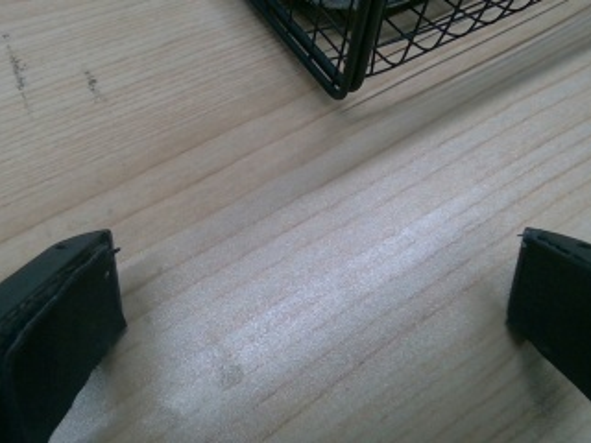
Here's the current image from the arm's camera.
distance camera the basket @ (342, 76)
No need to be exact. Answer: It's roughly 11 centimeters from the lens.
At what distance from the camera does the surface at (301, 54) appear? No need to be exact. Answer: Depth: 13 centimeters.
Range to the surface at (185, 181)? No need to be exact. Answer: Roughly 11 centimeters from the viewpoint.
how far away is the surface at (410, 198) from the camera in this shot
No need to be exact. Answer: I'd estimate 11 centimeters.
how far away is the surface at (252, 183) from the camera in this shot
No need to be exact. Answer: Estimated at 11 centimeters.
